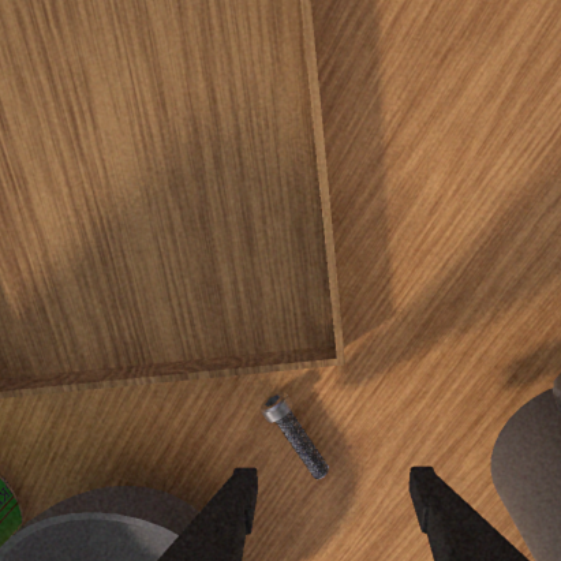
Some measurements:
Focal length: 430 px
camera distance difference the point at [90, 556] vs the tray at [127, 156] - 4.3 cm.
camera range to the point at [255, 277] - 15.9 cm.
estimated depth of the point at [406, 290] - 15.9 cm.
3D distance between the point at [501, 234] and the tray at [127, 156] - 13.3 cm.
real distance the bolt at [294, 433] to the point at [422, 262] - 8.3 cm.
